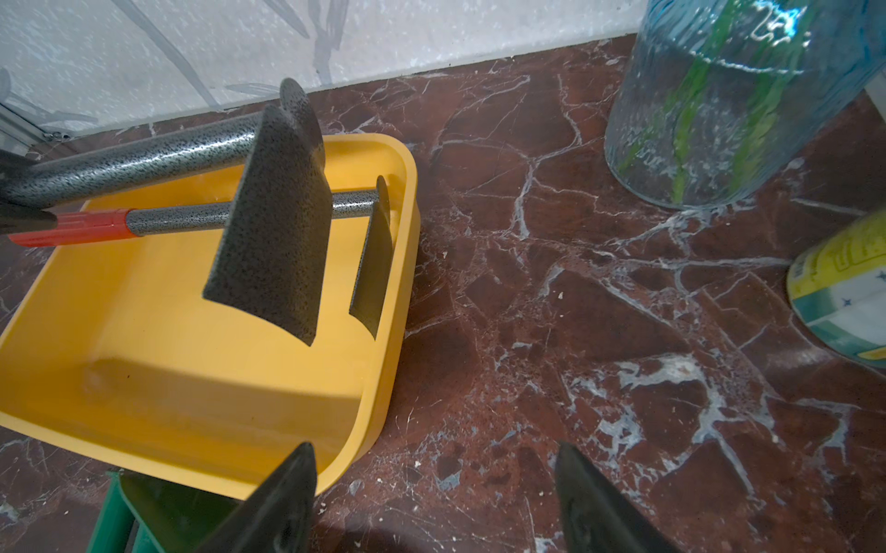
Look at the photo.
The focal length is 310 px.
Q: Horizontally, is the shallow yellow plastic storage box at x=146, y=377 to the left or right of the gripper in the frame?
A: left
Q: For reaching the shallow yellow plastic storage box at x=146, y=377, does the red grip at x=84, y=227 go up or down in the picture?
A: down
Q: would the gripper's fingertips end up beyond the shallow yellow plastic storage box at x=146, y=377 after going 30 cm forward? (Y/N)
A: Y.
